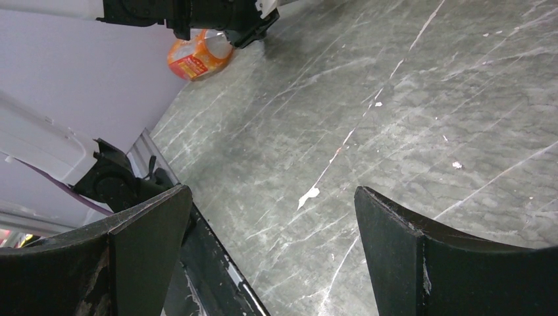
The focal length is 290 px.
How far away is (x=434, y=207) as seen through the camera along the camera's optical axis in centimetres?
24.5

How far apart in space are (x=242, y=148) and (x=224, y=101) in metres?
0.144

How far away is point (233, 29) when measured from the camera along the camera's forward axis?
0.441 m

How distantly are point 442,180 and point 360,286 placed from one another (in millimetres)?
119

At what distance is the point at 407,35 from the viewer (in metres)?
0.346

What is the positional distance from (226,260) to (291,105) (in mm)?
231

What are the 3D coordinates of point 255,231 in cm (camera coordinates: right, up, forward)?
(-3.5, -9.3, 35.5)

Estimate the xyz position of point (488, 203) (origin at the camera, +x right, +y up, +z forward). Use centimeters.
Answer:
(16.1, -3.7, 22.3)

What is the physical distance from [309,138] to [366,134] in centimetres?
7.7

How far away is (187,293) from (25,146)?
26.5 centimetres

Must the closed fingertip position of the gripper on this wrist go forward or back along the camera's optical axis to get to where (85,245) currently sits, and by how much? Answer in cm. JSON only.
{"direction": "back", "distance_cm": 7.6}

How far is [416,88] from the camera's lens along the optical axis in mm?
307

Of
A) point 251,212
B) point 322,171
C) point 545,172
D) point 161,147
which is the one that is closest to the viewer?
point 545,172

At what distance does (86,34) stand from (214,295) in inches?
22.32

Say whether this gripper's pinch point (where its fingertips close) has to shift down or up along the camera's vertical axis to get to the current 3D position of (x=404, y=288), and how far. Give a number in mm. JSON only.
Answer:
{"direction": "down", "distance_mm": 23}

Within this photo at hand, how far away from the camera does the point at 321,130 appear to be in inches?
14.25

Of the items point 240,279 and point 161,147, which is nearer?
point 240,279

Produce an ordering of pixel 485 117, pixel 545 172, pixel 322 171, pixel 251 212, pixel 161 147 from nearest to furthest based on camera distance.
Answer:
pixel 545 172
pixel 485 117
pixel 322 171
pixel 251 212
pixel 161 147

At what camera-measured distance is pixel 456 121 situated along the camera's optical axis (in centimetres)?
26.6

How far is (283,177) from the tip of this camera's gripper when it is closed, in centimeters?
21.7

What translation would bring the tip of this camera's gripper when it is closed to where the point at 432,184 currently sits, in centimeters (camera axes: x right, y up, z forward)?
(13.9, -0.6, 10.5)

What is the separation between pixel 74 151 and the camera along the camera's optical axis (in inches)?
14.23

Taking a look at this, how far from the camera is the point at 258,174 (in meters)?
0.397

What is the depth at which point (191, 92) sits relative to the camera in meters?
0.649

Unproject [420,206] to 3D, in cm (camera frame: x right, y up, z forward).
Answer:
(12.1, -4.4, 25.2)

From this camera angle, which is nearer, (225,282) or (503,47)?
(503,47)

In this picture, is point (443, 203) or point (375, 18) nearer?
point (443, 203)
